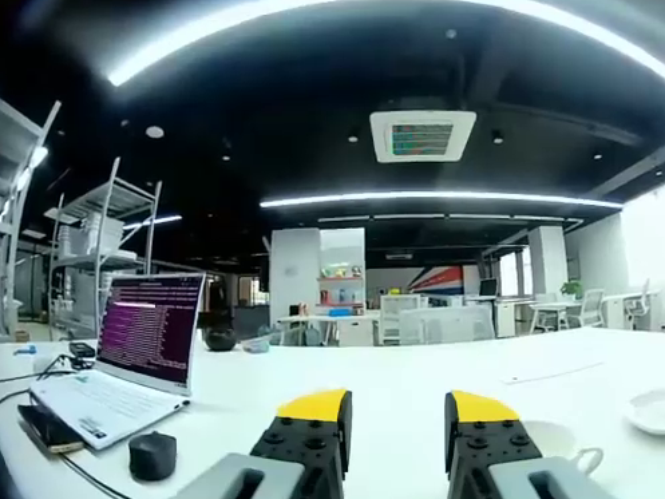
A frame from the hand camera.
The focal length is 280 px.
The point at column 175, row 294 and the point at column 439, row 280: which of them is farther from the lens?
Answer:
the point at column 439, row 280
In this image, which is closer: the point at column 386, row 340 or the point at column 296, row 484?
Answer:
the point at column 296, row 484
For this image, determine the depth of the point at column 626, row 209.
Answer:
10.6ft
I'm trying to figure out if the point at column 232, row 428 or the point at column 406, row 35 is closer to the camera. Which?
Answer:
the point at column 232, row 428
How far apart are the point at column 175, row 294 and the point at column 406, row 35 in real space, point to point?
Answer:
6.7ft
